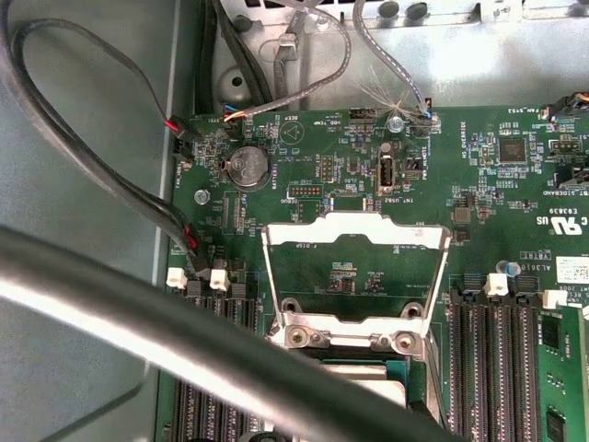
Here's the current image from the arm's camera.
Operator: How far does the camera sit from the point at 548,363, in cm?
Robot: Maybe 14.1 centimetres.
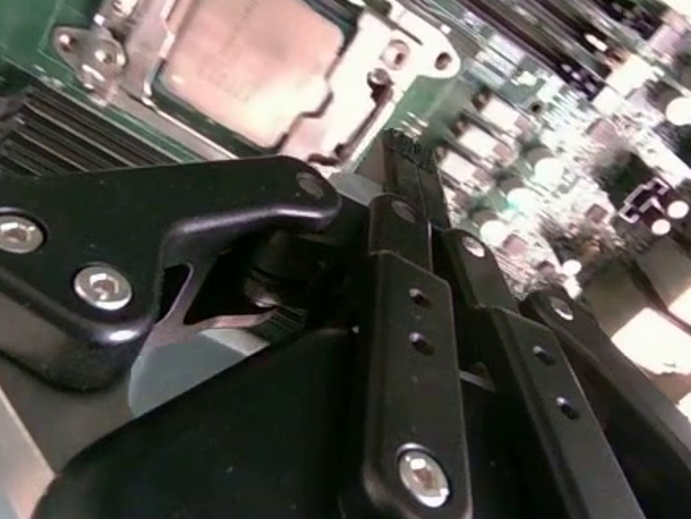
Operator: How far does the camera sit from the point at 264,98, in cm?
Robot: Maybe 17.8 centimetres.
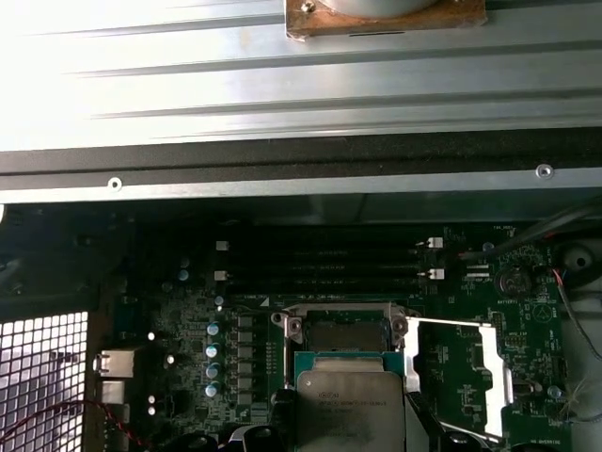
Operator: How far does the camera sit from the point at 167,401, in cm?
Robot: Maybe 25.4 centimetres.
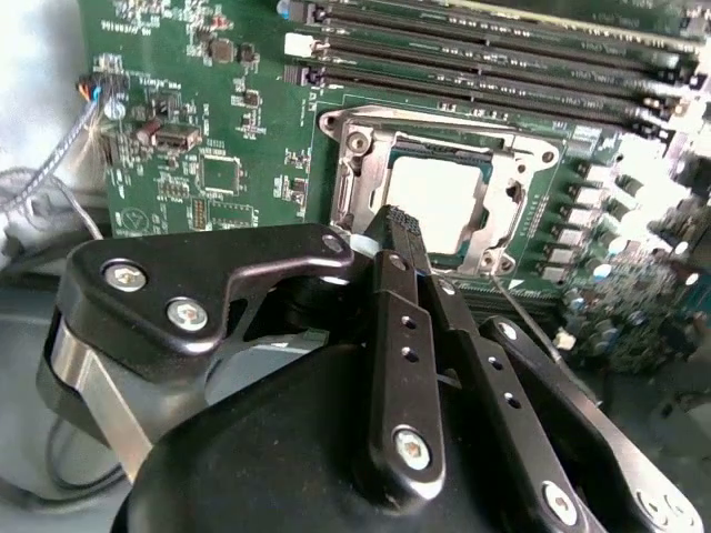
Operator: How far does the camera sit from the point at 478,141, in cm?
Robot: Maybe 18.5 centimetres.
